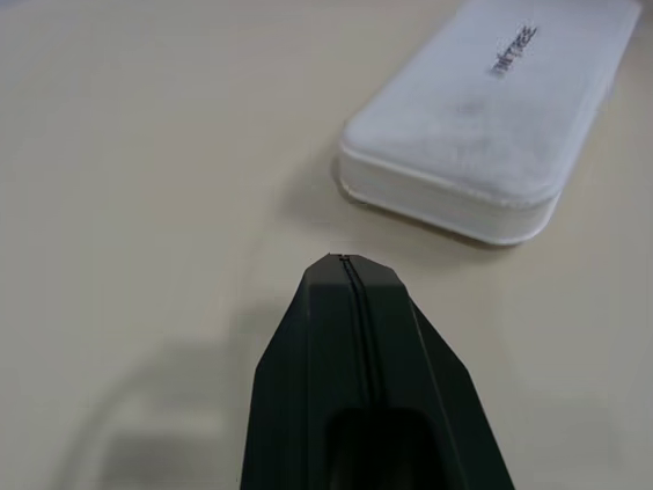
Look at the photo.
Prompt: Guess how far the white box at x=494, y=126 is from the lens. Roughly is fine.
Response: 18 centimeters.

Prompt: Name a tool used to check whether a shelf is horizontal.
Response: A spirit level

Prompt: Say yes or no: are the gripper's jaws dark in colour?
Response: Yes, the gripper's jaws are dark.

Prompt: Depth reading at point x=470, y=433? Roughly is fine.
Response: 6 centimeters.

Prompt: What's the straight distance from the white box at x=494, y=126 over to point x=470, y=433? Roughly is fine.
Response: 14 centimeters.

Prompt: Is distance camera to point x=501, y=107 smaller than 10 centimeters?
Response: Nope.

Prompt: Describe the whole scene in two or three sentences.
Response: A white, rounded rectangular box or case with dark, blurry markings on top rests on a plain beige surface at the upper right. A dark gripper points in from the bottom of the view, and soft shadows fall on the surface.

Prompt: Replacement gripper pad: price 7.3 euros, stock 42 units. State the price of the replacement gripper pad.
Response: 7.3 euros

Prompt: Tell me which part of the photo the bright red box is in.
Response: The box is white, not red; upper right.

